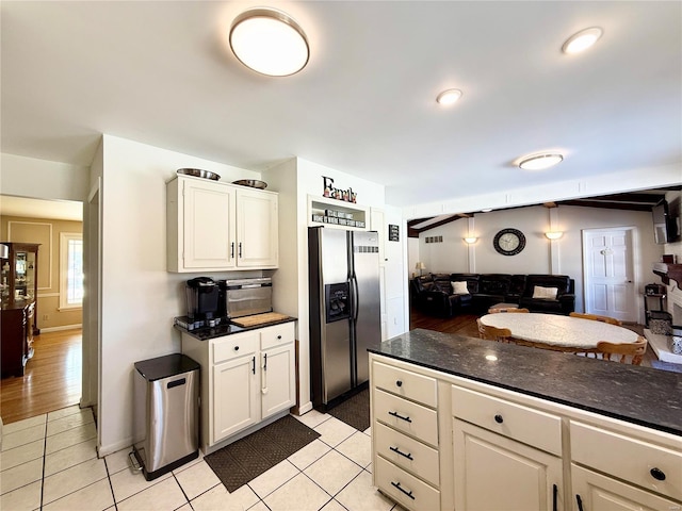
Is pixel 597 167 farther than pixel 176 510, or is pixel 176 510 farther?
pixel 597 167

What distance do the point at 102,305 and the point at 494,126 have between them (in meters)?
3.44

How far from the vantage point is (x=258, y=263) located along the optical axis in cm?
279

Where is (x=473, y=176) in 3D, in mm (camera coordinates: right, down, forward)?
(1714, -1026, 3584)

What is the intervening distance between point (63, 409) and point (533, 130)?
5173 millimetres

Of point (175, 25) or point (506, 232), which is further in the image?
point (506, 232)

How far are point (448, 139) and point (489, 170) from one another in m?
1.24

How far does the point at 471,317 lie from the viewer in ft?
23.4

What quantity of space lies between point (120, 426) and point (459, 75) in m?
3.52

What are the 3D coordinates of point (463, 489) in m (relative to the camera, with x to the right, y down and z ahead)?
(0.59, 1.13, 1.33)

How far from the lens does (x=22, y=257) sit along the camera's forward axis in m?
4.96

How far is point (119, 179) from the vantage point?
230 cm

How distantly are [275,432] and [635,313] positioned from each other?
7.93 metres

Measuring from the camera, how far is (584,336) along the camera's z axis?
243cm

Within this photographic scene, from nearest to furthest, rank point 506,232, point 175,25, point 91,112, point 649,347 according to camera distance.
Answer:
1. point 175,25
2. point 91,112
3. point 649,347
4. point 506,232

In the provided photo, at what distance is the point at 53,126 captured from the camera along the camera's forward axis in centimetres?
204

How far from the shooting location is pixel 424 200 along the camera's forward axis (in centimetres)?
497

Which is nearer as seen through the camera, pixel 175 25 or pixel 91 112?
pixel 175 25

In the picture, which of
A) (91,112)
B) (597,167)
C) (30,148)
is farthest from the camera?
(597,167)

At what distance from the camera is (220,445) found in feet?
7.25

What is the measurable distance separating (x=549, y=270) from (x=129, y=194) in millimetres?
8853

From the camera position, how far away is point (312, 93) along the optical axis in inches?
68.2

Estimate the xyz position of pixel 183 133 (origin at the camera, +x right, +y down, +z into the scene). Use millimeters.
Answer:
(-1272, -987, 2244)
